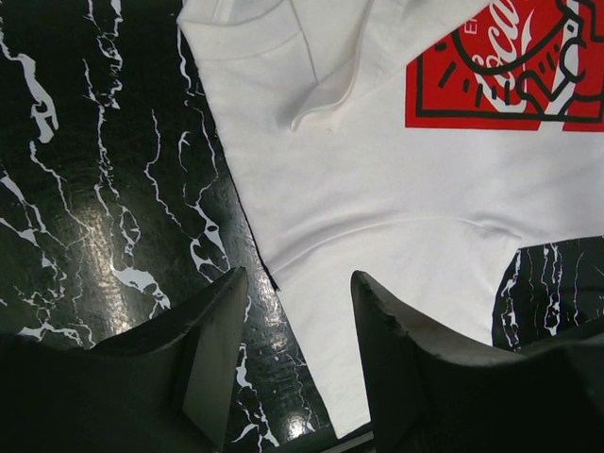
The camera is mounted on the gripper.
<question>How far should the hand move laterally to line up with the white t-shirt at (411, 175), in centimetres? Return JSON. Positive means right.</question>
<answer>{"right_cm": 9.5}</answer>
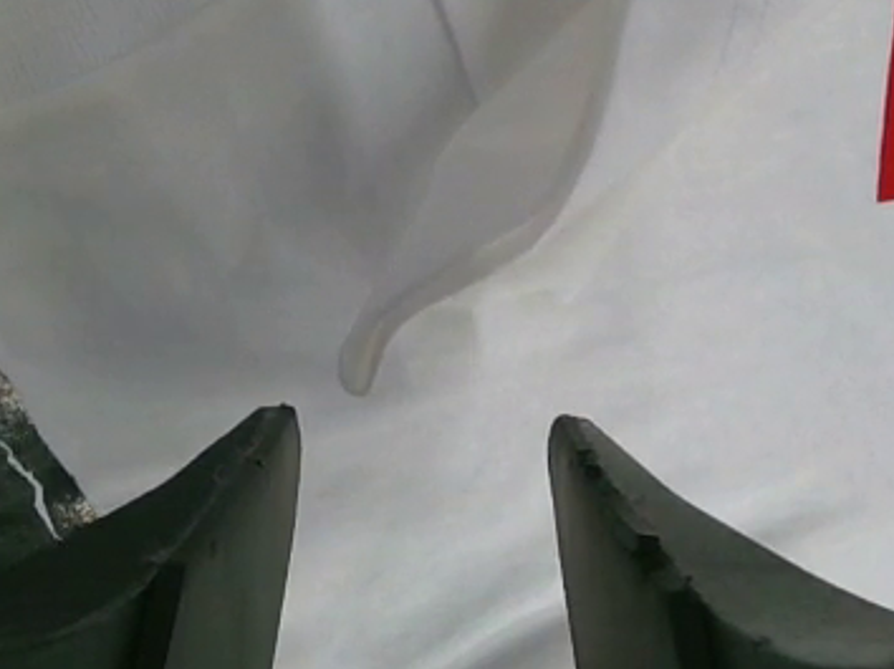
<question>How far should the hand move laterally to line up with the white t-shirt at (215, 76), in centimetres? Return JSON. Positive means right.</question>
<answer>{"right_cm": -3.1}</answer>
